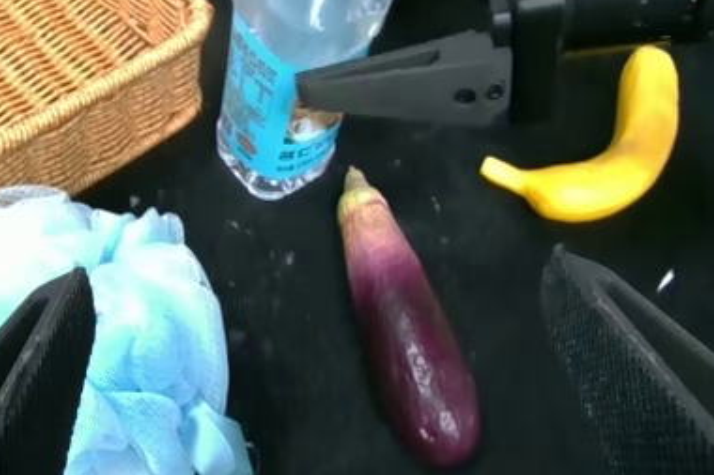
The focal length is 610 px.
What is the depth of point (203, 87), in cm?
37.3
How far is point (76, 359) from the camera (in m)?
0.11
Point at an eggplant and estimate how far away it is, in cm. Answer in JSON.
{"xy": [419, 368], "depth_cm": 28.0}
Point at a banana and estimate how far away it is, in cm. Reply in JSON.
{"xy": [583, 190], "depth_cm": 35.4}
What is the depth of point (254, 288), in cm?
32.2
